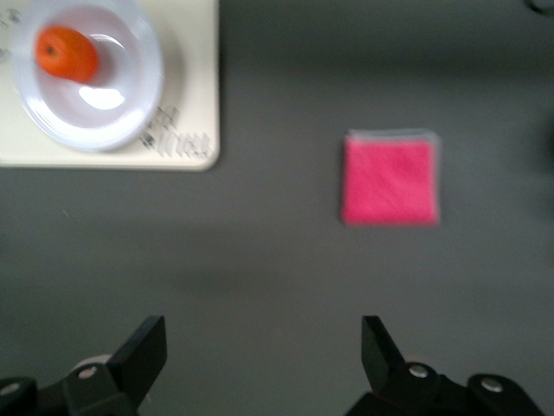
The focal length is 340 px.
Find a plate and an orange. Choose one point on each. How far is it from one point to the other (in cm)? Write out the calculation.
Plate: at (102, 114), depth ≈ 49.6 cm
Orange: at (64, 52), depth ≈ 42.5 cm
Difference across the image ≈ 6.1 cm
Depth difference = 49.6 - 42.5 = 7.1 cm
Total distance = √(difference across the image² + depth difference²) = √(6.1² + 7.1²) = 9.4 cm
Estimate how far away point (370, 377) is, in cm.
13.2
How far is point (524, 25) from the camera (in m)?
0.408
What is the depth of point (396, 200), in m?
0.447
